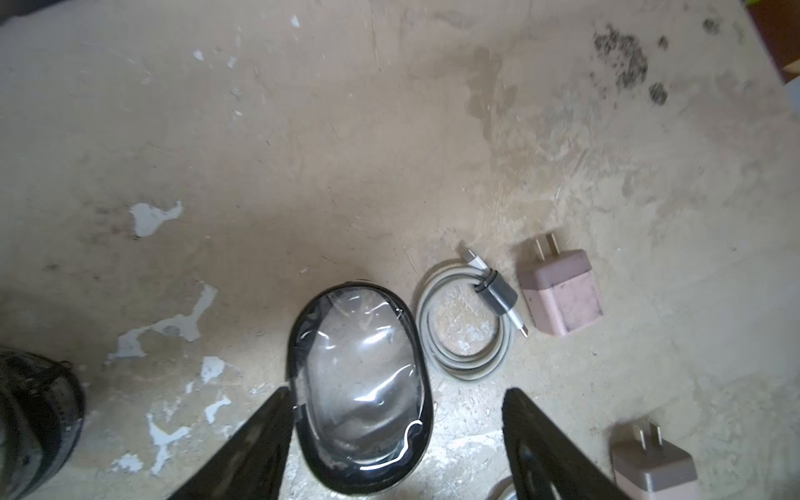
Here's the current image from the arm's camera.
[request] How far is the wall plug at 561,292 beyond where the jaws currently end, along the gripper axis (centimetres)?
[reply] 8.8
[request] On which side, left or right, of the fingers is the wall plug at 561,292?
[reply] right
